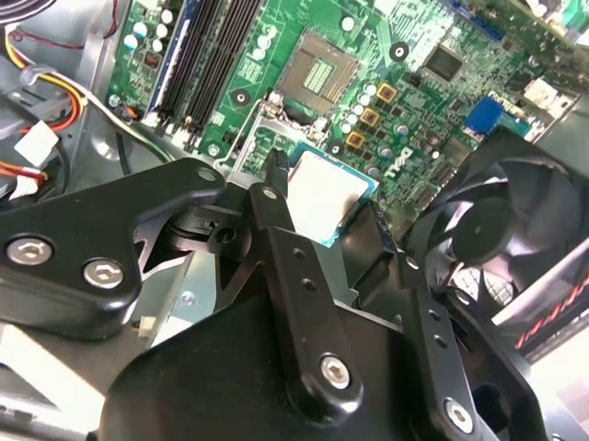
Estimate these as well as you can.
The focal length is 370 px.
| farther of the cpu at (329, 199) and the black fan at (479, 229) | black fan |
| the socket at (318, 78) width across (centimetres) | 4.1 |
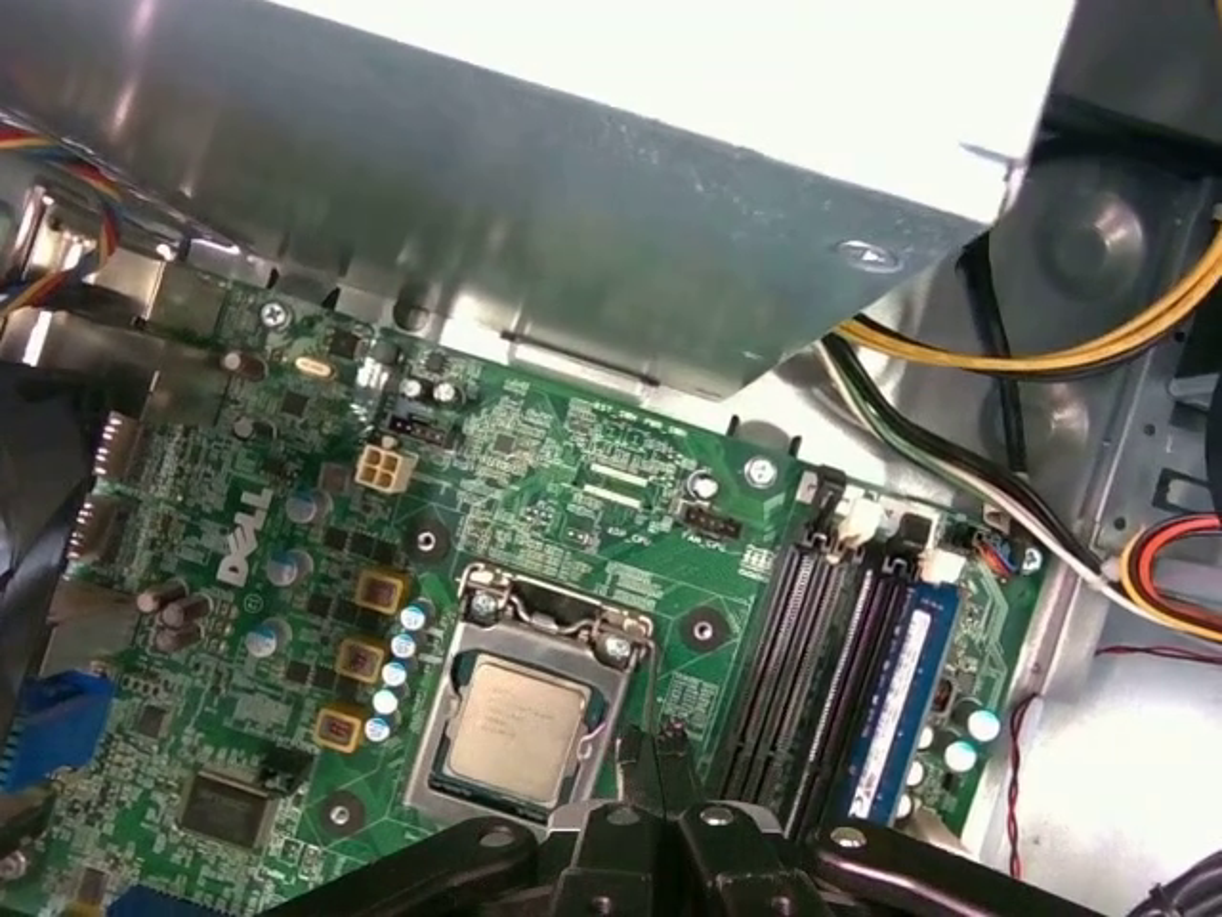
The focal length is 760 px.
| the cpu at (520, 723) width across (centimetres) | 3.2 |
